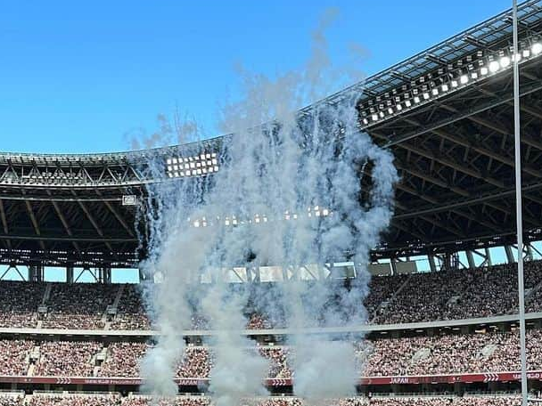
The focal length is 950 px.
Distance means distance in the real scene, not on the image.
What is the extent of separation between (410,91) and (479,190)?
635 inches

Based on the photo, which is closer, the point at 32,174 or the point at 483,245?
the point at 32,174

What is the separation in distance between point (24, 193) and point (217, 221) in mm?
15043

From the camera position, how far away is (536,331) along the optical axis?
68.5m

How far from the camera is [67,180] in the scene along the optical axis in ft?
215

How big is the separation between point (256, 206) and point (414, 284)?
2522 centimetres

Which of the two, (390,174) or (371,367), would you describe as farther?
(371,367)

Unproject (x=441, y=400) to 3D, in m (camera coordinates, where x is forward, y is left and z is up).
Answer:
(67.25, -12.06, -13.98)

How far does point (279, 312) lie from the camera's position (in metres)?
79.3

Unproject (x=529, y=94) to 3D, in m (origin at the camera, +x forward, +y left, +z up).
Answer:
(47.28, -12.50, 5.23)

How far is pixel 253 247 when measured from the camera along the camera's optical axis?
64.1 metres

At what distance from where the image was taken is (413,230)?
76.7 metres

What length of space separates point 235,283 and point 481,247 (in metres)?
20.3

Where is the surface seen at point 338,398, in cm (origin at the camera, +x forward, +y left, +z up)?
(6908, -493, -1432)

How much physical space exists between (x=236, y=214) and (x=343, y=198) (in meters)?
7.59

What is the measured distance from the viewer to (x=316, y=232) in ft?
197

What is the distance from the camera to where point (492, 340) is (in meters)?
69.3

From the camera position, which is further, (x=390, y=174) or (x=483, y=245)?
(x=483, y=245)

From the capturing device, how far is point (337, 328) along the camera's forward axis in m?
73.0

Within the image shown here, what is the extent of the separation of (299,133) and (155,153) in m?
12.9

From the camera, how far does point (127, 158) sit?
64.2 m
